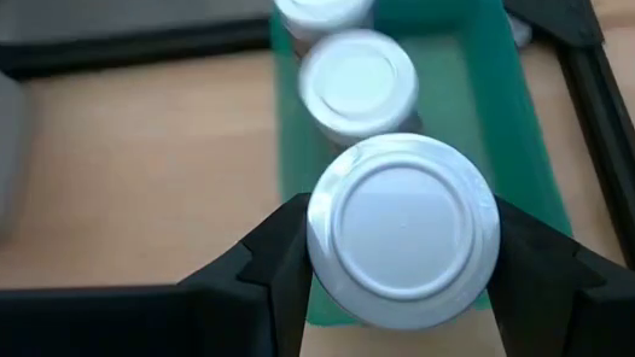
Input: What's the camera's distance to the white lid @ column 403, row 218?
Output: 8.7 centimeters from the camera.
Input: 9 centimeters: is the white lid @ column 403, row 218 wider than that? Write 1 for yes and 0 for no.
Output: 0
